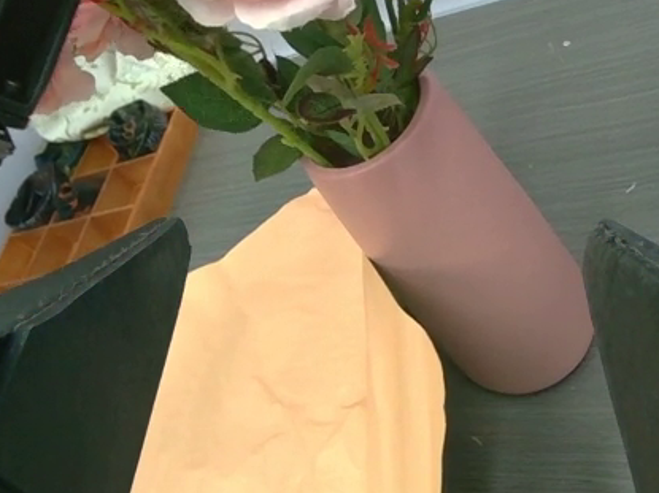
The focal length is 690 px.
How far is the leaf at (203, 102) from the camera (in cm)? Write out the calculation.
True size ~ 3.9 cm
Edges: (176, 81), (243, 132)
Size in the image = sqrt((243 - 176)**2 + (132 - 81)**2) = 84 px
Distance = focal length * true size / size in the image = 690 * 3.9 / 84 = 32.0 cm
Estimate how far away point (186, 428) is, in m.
0.665
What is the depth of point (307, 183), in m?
0.805
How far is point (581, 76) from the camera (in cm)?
70.1
